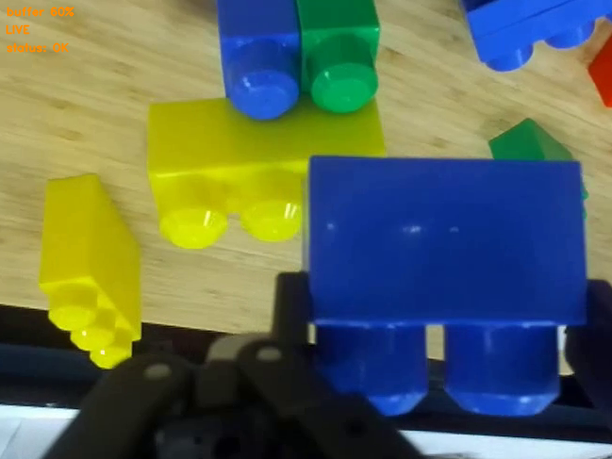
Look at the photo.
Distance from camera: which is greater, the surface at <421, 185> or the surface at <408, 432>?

the surface at <408, 432>

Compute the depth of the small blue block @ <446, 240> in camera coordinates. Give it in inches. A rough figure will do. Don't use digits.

six inches

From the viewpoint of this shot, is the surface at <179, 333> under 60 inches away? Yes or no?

yes

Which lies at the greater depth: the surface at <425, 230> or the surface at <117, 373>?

the surface at <425, 230>

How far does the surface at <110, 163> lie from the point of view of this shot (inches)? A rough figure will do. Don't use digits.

seventeen inches

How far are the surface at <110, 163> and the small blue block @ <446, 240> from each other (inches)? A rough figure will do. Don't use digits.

thirteen inches

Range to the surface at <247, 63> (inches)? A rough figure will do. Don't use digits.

ten inches

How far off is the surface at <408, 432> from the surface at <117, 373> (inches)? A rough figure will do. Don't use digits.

twenty-nine inches

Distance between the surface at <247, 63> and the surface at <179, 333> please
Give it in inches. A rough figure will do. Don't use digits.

twenty inches

